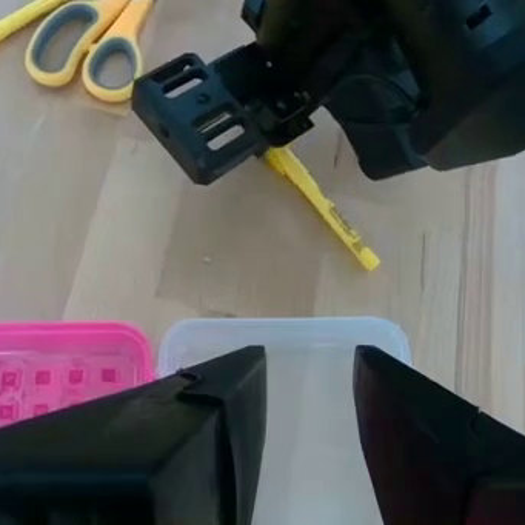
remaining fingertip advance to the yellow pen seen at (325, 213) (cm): 22
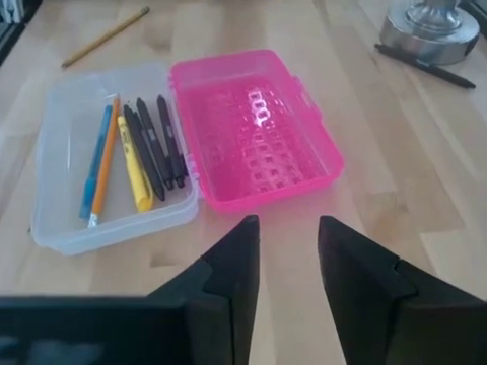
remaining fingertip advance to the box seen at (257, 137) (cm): 26
